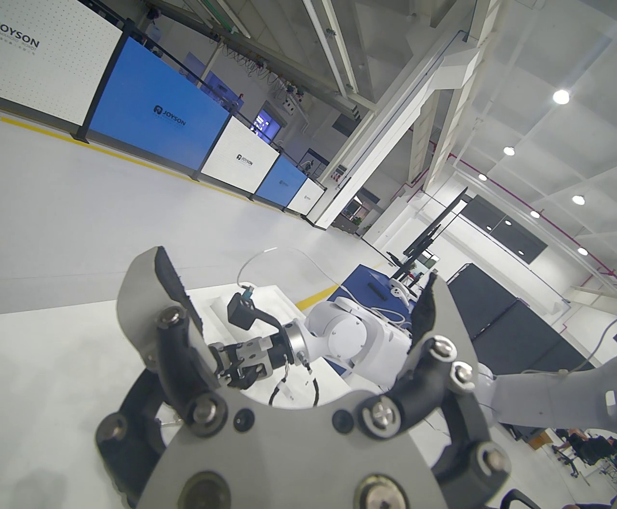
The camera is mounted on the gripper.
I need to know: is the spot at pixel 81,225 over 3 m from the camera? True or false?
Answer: False.
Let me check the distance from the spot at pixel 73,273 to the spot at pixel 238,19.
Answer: 5.82 m.
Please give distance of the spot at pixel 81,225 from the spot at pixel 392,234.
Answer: 7.08 m.
